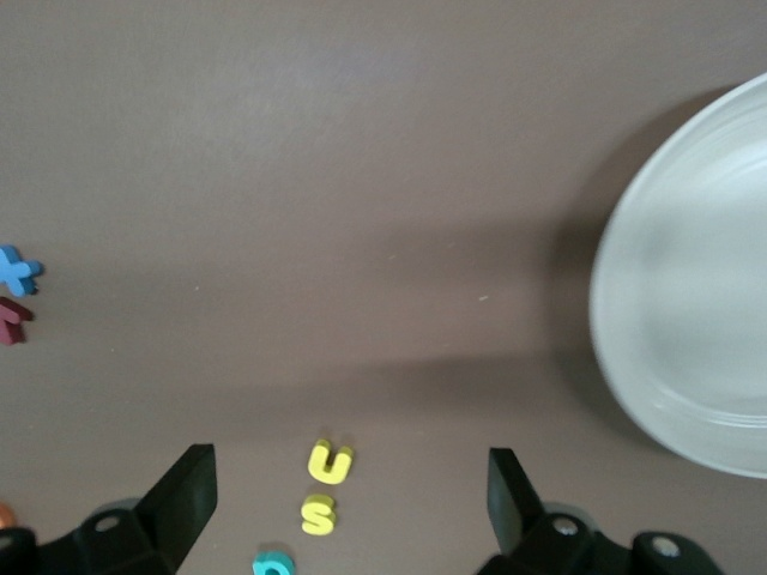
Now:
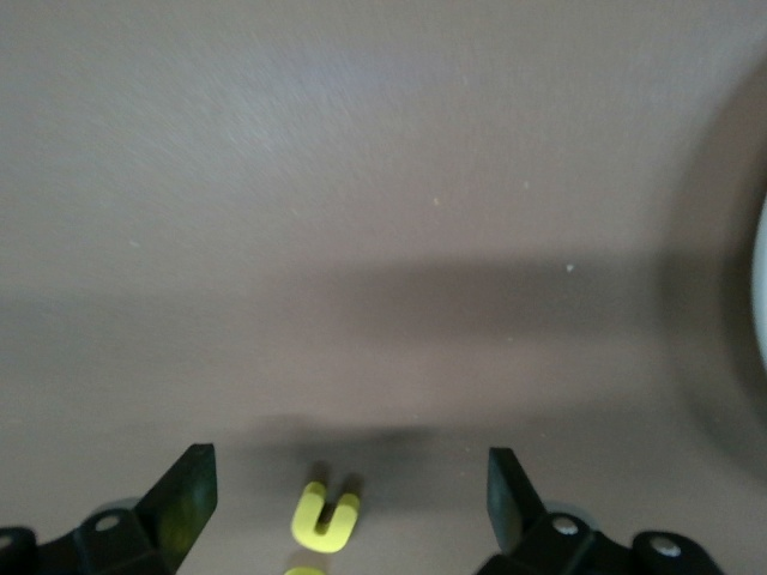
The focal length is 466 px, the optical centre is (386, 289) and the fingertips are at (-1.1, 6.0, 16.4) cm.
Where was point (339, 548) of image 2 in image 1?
[341, 480]
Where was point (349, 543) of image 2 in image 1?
[347, 478]
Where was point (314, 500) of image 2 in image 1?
[321, 450]
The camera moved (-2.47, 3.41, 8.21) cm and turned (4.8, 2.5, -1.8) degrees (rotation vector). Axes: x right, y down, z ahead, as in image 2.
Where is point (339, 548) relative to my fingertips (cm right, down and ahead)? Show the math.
Match in image 1: (341, 480)
Lens distortion: small
With the camera's turn undone = (341, 480) rotated by (-4.8, -2.5, 1.8) degrees = (311, 527)
Shift in x = 311 - 339 = -28 px
Pixels from centre = 311 - 386 = -75 px
Depth = (focal length · move right - pixels from centre · move ahead) / shift = (466 · (-2.47) - (-75) · 8.21) / (-28) = (-1151.02 - (-615.75)) / (-28) = -535.27 / (-28) = 19.1 cm
Right of the camera = (x - centre x) · depth / focal length = (339 - 386) · 19.1 / 466 = -1.9 cm
Down from the camera = (y - centre y) · depth / focal length = (548 - 289) · 19.1 / 466 = 10.6 cm
Offset = (right, down, depth) - fingertips = (-1.9, 10.6, 19.1) - (-1.1, 6.0, 16.4) = (-0.8, 4.6, 2.7) cm
Between the fingers? no
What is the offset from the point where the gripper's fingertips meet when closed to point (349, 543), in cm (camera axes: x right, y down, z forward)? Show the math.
Match in image 1: (347, 478)
Lens distortion: small
With the camera's turn undone = (347, 478) rotated by (-4.8, -2.5, 1.8) degrees = (318, 525)
Shift in x = 318 - 349 = -31 px
Pixels from centre = 318 - 386 = -68 px
Depth = (focal length · move right - pixels from centre · move ahead) / shift = (466 · (-2.47) - (-68) · 8.21) / (-31) = (-1151.02 - (-558.28)) / (-31) = -592.74 / (-31) = 19.1 cm
Right of the camera = (x - centre x) · depth / focal length = (349 - 386) · 19.1 / 466 = -1.5 cm
Down from the camera = (y - centre y) · depth / focal length = (543 - 289) · 19.1 / 466 = 10.4 cm
Offset = (right, down, depth) - fingertips = (-1.5, 10.4, 19.1) - (-1.1, 6.0, 16.4) = (-0.4, 4.4, 2.7) cm
Between the fingers? no
